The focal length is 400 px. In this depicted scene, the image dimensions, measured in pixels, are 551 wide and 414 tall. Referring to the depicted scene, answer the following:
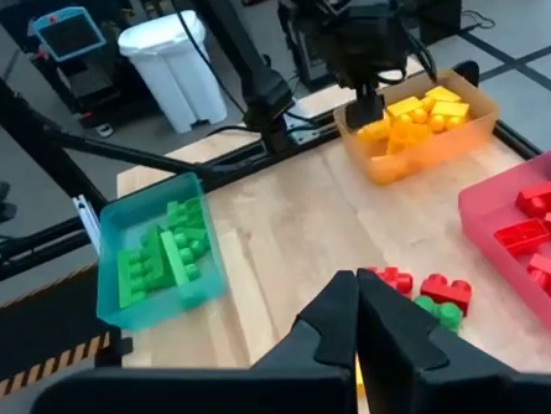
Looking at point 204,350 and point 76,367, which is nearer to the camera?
point 204,350

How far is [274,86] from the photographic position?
2.338 ft

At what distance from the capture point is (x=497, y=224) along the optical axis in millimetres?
563

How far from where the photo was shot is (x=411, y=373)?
58mm

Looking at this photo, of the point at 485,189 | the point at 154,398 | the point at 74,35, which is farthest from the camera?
the point at 74,35

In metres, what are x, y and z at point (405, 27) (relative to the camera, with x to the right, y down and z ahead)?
(0.163, -0.223, 0.488)

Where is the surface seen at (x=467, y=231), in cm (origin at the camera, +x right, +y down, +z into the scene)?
(28.4, 3.6, 56.4)

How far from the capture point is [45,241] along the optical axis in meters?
0.844

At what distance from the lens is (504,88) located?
201.2 cm

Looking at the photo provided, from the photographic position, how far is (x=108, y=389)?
0.117 ft

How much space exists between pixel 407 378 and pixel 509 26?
299.8 cm

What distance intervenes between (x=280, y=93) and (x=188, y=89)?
71.88 inches

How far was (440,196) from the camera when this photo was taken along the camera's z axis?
639 mm

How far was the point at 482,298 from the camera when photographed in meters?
0.505

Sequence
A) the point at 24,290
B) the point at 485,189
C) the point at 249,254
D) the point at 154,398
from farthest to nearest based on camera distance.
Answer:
1. the point at 24,290
2. the point at 249,254
3. the point at 485,189
4. the point at 154,398

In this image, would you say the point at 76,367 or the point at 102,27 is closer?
the point at 76,367

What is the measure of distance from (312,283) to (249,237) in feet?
0.515

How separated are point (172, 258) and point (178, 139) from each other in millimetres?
1987

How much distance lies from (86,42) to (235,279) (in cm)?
229.2

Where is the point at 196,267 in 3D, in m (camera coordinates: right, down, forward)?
(-0.125, 0.097, 0.662)

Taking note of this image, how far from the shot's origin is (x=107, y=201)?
2.557 feet

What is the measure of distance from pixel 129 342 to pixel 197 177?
31.7 cm
